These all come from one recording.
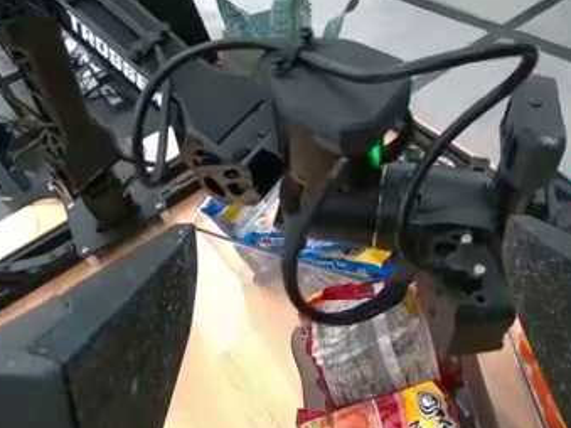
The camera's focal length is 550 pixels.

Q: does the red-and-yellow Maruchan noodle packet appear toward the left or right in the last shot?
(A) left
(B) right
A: B
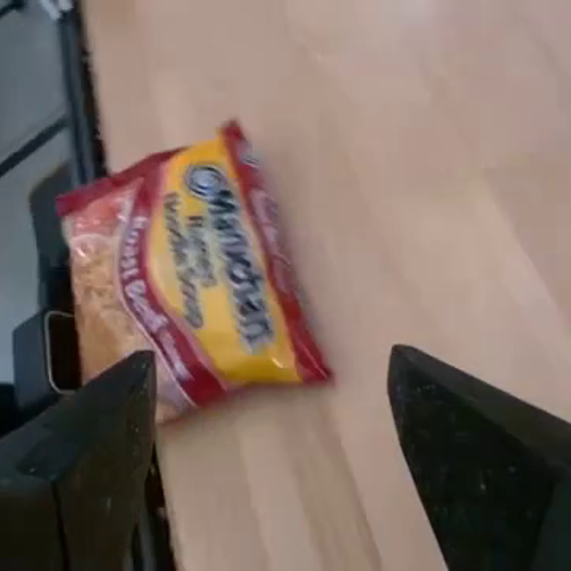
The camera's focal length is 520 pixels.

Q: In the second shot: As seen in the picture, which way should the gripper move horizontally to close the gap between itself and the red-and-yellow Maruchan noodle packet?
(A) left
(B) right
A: A
